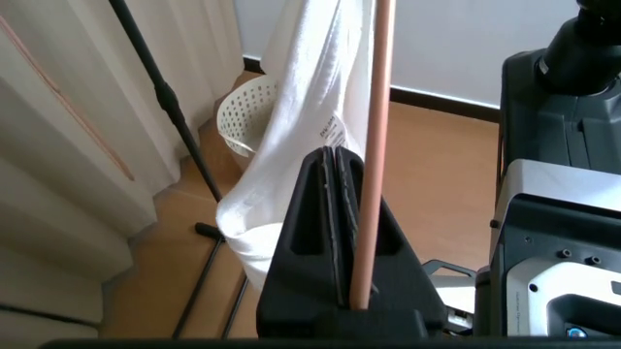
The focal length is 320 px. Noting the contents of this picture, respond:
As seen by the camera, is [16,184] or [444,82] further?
[444,82]

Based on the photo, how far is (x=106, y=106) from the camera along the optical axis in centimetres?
90.7

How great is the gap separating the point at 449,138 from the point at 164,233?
1.399 metres

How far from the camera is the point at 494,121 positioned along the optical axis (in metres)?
1.597

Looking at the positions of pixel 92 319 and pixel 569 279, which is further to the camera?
pixel 92 319

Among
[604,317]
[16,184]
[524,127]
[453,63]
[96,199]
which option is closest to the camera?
[604,317]

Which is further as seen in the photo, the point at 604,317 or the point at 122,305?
the point at 122,305

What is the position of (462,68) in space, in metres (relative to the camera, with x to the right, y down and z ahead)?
(0.706, -0.489, 1.436)

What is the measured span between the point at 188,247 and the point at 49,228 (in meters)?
0.509

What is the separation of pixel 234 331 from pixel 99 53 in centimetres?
95.7

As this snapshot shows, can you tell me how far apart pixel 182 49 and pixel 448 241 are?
1.293 m

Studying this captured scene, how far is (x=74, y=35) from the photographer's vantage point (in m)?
0.739

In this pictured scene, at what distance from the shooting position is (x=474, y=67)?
1413mm

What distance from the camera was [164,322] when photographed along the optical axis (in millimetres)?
1130

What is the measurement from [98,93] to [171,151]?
1.533 ft

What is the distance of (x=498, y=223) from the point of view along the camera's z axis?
1.238 ft

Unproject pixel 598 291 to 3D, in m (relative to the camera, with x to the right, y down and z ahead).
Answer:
(0.275, 0.111, 0.297)

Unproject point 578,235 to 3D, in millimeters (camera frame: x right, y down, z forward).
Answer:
(294, 65, 339)

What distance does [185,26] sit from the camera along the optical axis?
3.831 feet

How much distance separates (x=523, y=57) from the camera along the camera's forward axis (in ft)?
1.511

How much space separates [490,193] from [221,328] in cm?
123.5

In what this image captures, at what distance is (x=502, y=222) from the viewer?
36.5 centimetres

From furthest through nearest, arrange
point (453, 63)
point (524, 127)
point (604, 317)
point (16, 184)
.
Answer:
point (453, 63) → point (16, 184) → point (524, 127) → point (604, 317)
